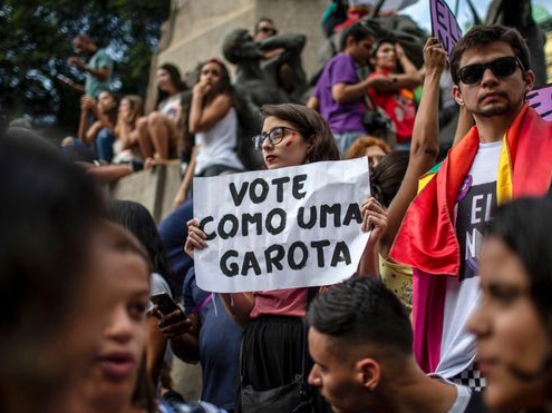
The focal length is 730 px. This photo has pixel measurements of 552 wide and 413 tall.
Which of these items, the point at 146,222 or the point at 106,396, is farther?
the point at 146,222

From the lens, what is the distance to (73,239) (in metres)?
1.11

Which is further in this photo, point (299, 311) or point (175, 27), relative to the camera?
point (175, 27)

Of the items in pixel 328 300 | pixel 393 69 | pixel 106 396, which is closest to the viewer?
pixel 106 396

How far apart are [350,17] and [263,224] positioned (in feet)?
20.3

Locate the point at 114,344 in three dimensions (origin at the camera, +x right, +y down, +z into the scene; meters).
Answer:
(-0.32, 0.27, 1.45)

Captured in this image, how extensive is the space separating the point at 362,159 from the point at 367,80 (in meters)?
3.15

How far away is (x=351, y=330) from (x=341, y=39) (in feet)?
17.8

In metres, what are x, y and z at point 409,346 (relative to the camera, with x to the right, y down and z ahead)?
(0.47, 0.49, 2.54)

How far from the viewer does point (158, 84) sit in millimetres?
9276

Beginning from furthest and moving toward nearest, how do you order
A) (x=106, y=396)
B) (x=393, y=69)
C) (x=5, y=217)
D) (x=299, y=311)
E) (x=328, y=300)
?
(x=393, y=69) → (x=299, y=311) → (x=328, y=300) → (x=106, y=396) → (x=5, y=217)

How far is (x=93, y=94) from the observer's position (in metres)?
11.5

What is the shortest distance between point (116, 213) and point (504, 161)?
180 centimetres

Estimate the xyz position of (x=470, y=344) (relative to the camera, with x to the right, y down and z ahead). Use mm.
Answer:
(733, 523, 2737)

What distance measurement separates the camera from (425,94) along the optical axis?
334 centimetres

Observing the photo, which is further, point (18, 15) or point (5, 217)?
point (18, 15)

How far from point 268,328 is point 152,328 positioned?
517 mm

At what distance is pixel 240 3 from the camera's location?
35.3 feet

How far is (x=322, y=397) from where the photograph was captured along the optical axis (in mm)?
3059

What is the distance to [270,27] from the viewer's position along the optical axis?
901 centimetres

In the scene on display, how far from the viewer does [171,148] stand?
8766 millimetres

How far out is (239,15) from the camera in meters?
10.5

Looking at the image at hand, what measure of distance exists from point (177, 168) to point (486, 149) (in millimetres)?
5393
